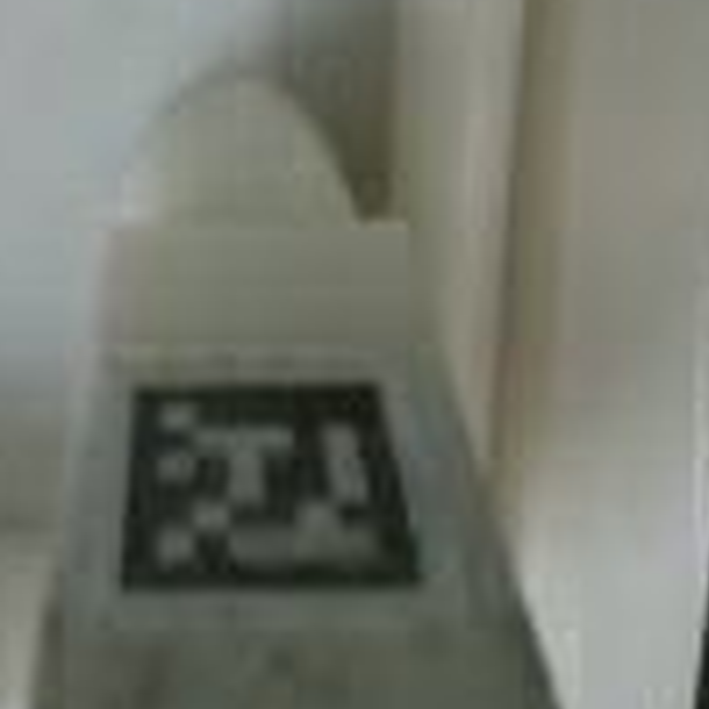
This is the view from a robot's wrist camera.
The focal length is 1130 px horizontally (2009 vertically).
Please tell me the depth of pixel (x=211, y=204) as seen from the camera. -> 125 mm
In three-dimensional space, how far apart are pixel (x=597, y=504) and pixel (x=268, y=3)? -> 50 mm
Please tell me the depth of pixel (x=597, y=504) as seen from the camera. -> 132 mm
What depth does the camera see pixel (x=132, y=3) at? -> 134 mm
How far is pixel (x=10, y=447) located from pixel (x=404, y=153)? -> 55 mm
